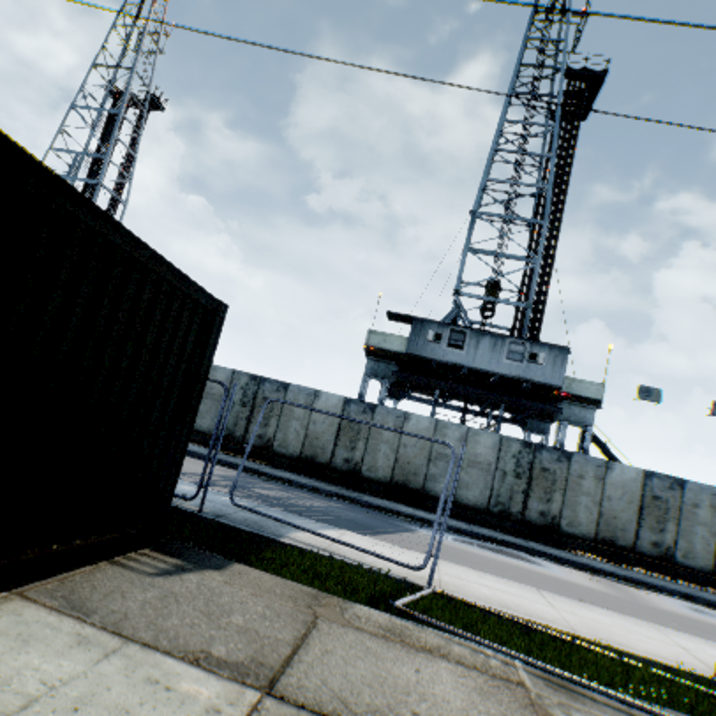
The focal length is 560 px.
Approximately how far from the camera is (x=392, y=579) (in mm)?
8457

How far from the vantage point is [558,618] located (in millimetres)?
8994

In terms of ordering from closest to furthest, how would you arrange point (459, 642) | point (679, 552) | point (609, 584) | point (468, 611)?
point (459, 642)
point (468, 611)
point (609, 584)
point (679, 552)

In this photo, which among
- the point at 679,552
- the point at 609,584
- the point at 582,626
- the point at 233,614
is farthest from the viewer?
the point at 679,552

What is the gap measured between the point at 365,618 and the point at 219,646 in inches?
86.9

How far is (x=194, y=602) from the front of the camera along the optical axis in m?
5.11

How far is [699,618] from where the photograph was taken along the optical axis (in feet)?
48.5

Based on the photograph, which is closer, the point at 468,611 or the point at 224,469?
the point at 468,611

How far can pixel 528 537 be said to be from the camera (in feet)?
69.5

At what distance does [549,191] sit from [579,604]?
25.3 meters

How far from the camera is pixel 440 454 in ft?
72.5

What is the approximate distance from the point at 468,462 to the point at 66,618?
19063 millimetres

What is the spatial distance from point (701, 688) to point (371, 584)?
388 cm

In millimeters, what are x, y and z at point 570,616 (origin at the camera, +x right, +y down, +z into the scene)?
(3268, 4046, 9400)

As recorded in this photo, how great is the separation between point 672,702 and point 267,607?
4.34 m

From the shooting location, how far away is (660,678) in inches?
275

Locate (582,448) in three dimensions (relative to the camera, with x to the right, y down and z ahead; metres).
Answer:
(10.07, 4.13, 27.01)

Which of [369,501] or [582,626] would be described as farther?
[369,501]

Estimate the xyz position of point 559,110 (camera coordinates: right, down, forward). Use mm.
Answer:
(11236, -13987, 32477)

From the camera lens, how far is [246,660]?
424cm

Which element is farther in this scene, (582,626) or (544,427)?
(544,427)

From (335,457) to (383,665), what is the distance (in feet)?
57.8

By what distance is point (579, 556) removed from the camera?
66.0ft
